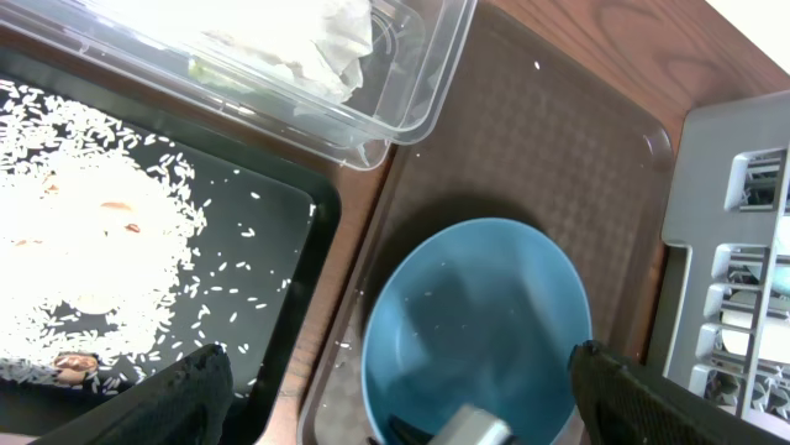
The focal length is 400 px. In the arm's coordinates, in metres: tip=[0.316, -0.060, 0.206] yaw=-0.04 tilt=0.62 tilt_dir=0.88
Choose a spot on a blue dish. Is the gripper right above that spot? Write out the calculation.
Blue dish: pixel (478, 323)
Spot straight below the gripper: (281, 275)
Error right in the image ~ 0.164 m
Error up in the image ~ -0.045 m
Image right, in the arm's axes = (cos(yaw), sin(yaw)) = (cos(-0.04), sin(-0.04)) = (0.999, -0.040)
Image up, in the arm's axes = (-sin(yaw), cos(yaw)) = (0.040, 0.999)
Move = error right * image right + error up * image up = 0.164 * (0.999, -0.040) + (-0.045) * (0.040, 0.999) = (0.162, -0.052) m
Goal = tip + move = (0.316, -0.060) + (0.162, -0.052) = (0.478, -0.112) m
Length of the move = sqrt(0.162**2 + (-0.052)**2) = 0.170 m
Lined up (within 0.02 m)? 0.170 >= 0.02, so no
